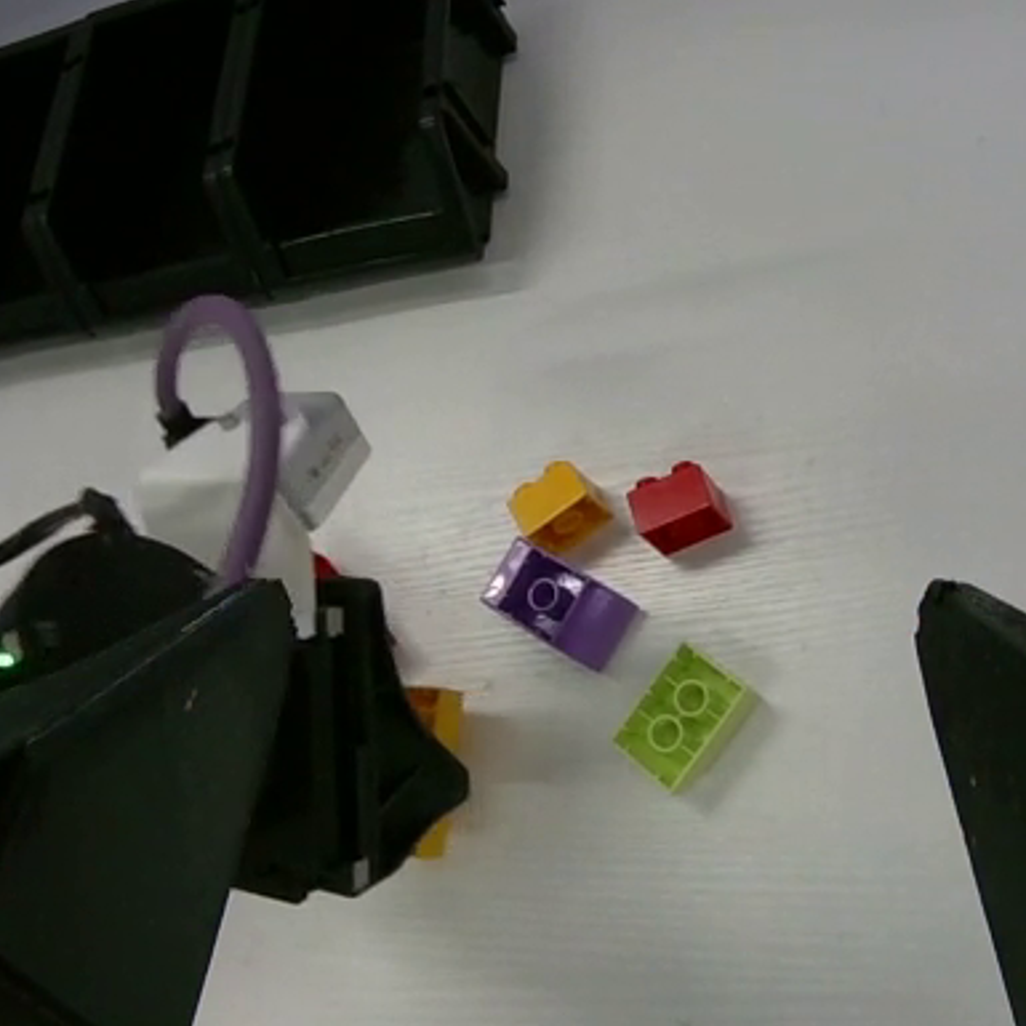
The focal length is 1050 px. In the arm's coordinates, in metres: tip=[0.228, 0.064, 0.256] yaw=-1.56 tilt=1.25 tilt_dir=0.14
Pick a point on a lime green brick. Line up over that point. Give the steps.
Lime green brick: at (694, 707)
Going straight down, the gripper lands at: (873, 764)
Offset right in the image ≈ -0.063 m
Offset up in the image ≈ 0.022 m
Image right, in the arm's axes = (cos(yaw), sin(yaw)) = (cos(-1.56), sin(-1.56)) = (0.011, -1.000)
Image up, in the arm's axes = (-sin(yaw), cos(yaw)) = (1.000, 0.011)
Move = offset right × image right + offset up × image up = -0.063 × (0.011, -1.000) + 0.022 × (1.000, 0.011) = (0.021, 0.063) m
New position = tip + move = (0.228, 0.064) + (0.021, 0.063) = (0.249, 0.127) m
Length of the move = √(0.021² + 0.063²) = 0.066 m
Lined up before moving (within 0.02 m)? 0.066 ≥ 0.02, so no
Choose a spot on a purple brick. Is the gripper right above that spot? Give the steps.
Purple brick: at (544, 595)
Going straight down, the gripper lands at: (873, 764)
Offset right in the image ≈ -0.123 m
Offset up in the image ≈ 0.069 m
Image right, in the arm's axes = (cos(yaw), sin(yaw)) = (cos(-1.56), sin(-1.56)) = (0.011, -1.000)
Image up, in the arm's axes = (-sin(yaw), cos(yaw)) = (1.000, 0.011)
Move = offset right × image right + offset up × image up = -0.123 × (0.011, -1.000) + 0.069 × (1.000, 0.011) = (0.068, 0.124) m
New position = tip + move = (0.228, 0.064) + (0.068, 0.124) = (0.296, 0.188) m
Length of the move = √(0.068² + 0.124²) = 0.141 m
Lined up (within 0.02 m)? 0.141 ≥ 0.02, so no
